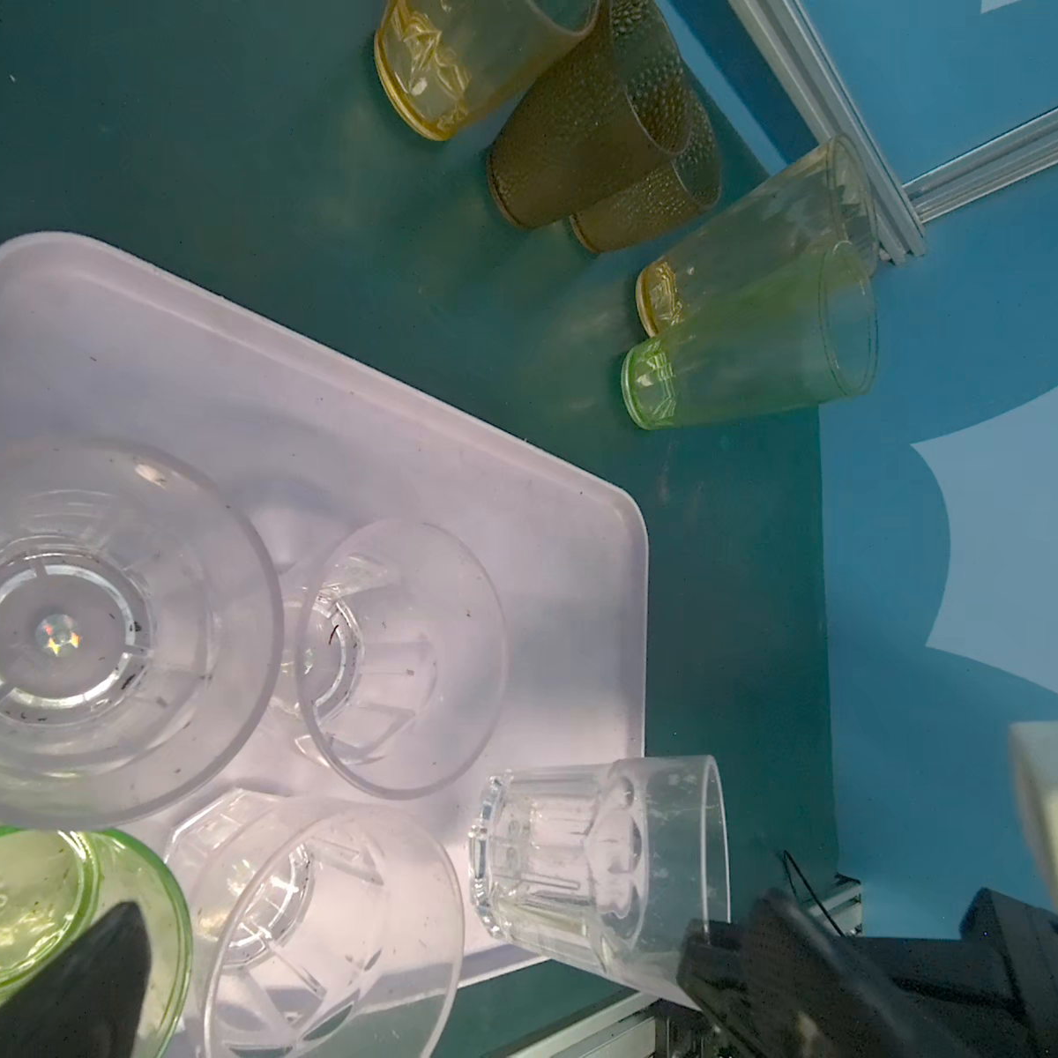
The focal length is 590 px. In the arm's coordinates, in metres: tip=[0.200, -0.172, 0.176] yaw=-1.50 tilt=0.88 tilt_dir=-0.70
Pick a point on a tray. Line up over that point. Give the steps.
Tray: pixel (96, 346)
Where the gripper would land: (156, 774)
Error right in the image ≈ -0.029 m
Error up in the image ≈ 0.143 m
Image right, in the arm's axes = (cos(yaw), sin(yaw)) = (cos(-1.50), sin(-1.50)) = (0.071, -0.997)
Image up, in the arm's axes = (-sin(yaw), cos(yaw)) = (0.997, 0.071)
Move = error right * image right + error up * image up = -0.029 * (0.071, -0.997) + 0.143 * (0.997, 0.071) = (0.141, 0.039) m
Goal = tip + move = (0.200, -0.172) + (0.141, 0.039) = (0.341, -0.133) m
Length of the move = sqrt(0.141^2 + 0.039^2) = 0.146 m
Lined up before moving (within 0.02 m)? 0.146 >= 0.02, so no
